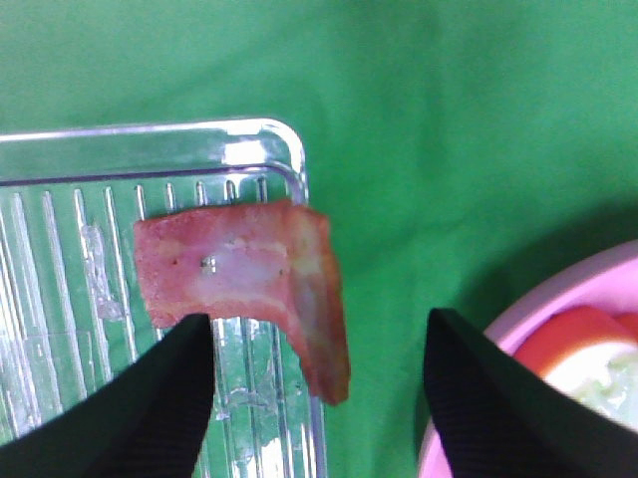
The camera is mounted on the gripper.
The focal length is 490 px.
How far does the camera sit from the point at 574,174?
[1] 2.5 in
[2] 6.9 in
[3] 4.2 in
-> [2]
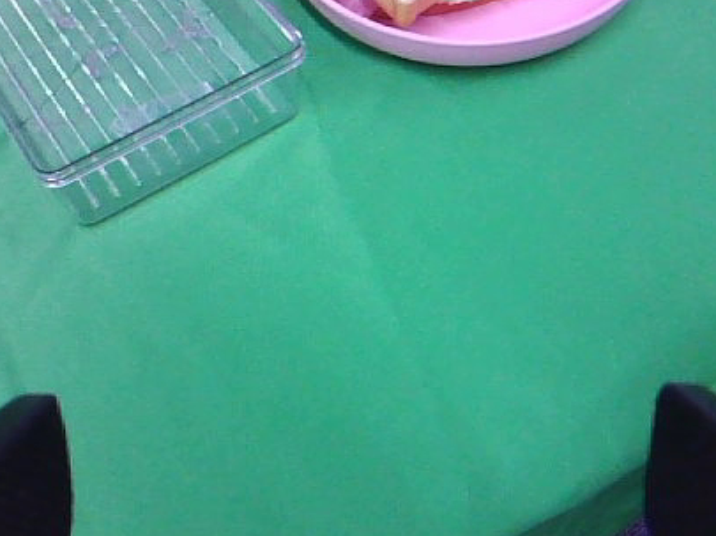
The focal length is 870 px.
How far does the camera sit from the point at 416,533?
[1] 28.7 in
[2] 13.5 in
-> [2]
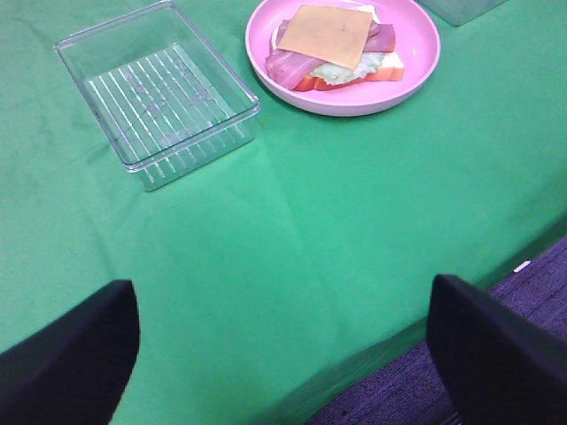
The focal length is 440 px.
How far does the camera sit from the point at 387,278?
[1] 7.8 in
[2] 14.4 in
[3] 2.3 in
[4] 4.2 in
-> [2]
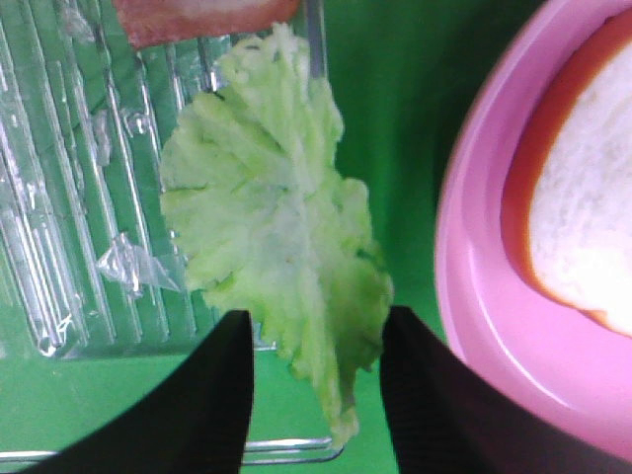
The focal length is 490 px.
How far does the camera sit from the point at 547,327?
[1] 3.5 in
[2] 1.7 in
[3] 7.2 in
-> [3]
